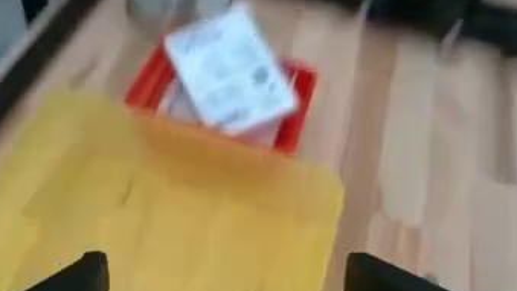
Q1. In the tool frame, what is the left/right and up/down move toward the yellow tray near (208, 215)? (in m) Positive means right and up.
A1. (0.008, -0.112)

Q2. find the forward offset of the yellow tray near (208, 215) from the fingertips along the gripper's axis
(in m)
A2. 0.301

